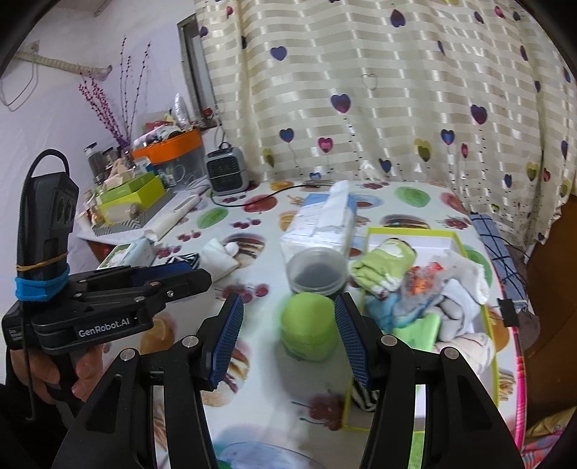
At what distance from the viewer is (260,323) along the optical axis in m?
0.264

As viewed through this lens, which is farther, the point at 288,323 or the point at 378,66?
the point at 378,66

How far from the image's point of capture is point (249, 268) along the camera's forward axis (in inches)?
13.92

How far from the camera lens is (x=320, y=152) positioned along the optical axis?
0.648m

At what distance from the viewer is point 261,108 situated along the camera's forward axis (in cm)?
60.9

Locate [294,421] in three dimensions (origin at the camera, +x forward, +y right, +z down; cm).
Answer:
(16.0, 0.7, 17.0)

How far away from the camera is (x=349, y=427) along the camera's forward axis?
12.6 centimetres

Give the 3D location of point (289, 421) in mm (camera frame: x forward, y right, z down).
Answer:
(161, 2, 171)

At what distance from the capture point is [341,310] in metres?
0.108

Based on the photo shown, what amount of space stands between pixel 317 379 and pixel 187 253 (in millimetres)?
344

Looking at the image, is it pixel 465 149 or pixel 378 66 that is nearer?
pixel 378 66

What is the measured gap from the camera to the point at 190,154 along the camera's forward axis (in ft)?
2.590

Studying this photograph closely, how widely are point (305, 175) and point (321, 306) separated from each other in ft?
1.873

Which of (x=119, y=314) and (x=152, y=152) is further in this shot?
(x=152, y=152)

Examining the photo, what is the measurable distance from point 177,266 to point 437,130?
0.693 meters

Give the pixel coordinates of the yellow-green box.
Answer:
(492, 364)

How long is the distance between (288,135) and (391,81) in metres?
0.360

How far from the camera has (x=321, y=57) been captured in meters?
0.483
